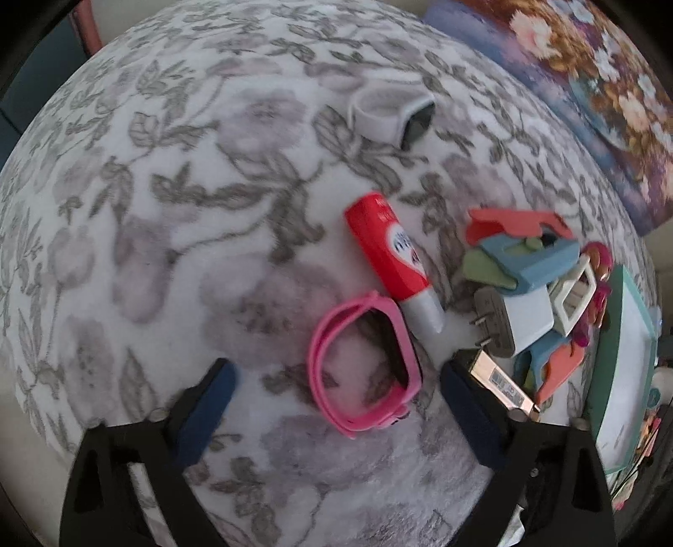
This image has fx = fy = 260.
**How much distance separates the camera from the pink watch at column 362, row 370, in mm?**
Looks like 121 mm.

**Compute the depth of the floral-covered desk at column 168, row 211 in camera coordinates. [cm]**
The floral-covered desk at column 168, row 211 sits about 11.9 cm away.

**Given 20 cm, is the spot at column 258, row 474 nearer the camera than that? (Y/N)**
Y

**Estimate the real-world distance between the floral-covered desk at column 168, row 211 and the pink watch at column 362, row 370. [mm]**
Best guess: 136 mm.

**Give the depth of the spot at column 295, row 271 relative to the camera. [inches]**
Around 4.9 in.

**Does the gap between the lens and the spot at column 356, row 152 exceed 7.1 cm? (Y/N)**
Y

